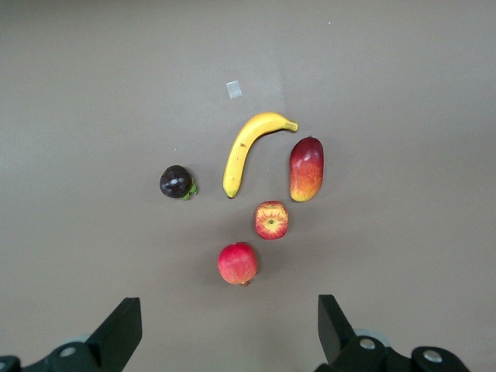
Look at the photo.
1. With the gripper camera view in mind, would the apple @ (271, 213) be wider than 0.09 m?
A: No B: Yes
A
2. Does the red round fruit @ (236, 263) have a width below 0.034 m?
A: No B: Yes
A
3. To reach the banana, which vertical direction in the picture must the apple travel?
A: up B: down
A
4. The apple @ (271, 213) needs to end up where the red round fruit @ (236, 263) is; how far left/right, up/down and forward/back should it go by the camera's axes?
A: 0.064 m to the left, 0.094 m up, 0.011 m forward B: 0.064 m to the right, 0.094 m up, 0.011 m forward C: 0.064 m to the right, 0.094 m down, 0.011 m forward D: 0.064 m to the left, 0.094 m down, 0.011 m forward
D
